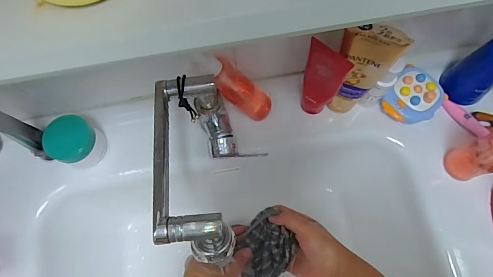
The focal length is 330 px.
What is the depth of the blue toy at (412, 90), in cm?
51.5
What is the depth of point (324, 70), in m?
0.450
